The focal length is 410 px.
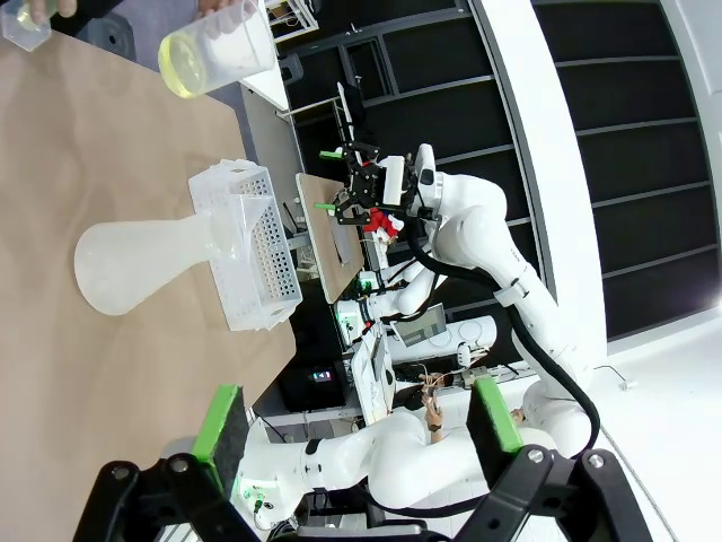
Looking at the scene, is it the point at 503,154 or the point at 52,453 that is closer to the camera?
the point at 52,453

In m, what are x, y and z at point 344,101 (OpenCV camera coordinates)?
(-0.159, -1.883, 4.056)

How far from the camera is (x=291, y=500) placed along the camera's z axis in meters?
0.78

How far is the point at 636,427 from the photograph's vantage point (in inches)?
120.46

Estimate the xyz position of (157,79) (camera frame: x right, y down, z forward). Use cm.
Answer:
(-33.7, -33.1, 56.6)

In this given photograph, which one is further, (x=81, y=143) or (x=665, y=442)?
(x=665, y=442)

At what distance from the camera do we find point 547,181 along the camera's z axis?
412.8 centimetres

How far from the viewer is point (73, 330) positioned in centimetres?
33.9

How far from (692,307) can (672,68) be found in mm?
3144

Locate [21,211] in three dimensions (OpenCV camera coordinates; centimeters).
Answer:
(-32.3, -6.4, 29.1)

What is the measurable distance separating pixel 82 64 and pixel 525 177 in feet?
15.36

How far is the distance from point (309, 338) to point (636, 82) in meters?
4.79

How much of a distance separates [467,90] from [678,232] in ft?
10.54

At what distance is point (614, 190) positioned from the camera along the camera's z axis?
404.6 centimetres

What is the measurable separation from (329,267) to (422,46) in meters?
3.89

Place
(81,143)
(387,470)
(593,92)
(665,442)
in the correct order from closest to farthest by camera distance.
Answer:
(81,143), (387,470), (665,442), (593,92)

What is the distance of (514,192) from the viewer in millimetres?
4530

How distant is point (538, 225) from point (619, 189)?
3.732ft

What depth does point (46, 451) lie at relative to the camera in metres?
0.26

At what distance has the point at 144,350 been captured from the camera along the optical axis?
0.45m

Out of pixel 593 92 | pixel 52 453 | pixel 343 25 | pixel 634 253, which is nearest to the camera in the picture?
pixel 52 453

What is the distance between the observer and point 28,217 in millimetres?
299
